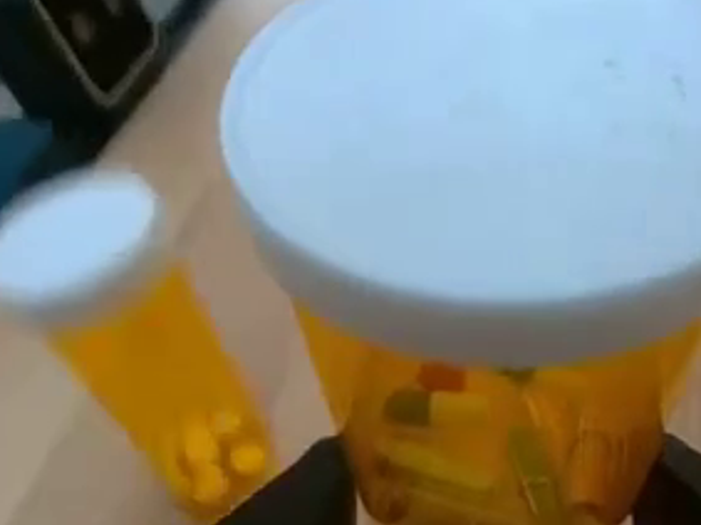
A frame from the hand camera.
How far into the scene is the spot at pixel 211,117, counting from the camera?
26.0 cm.
How far into the scene is the spot at pixel 615,70, counting from the camera?
6.4 cm.
How far into the scene is the spot at pixel 660,87, counting from the camera?
6.3 cm.
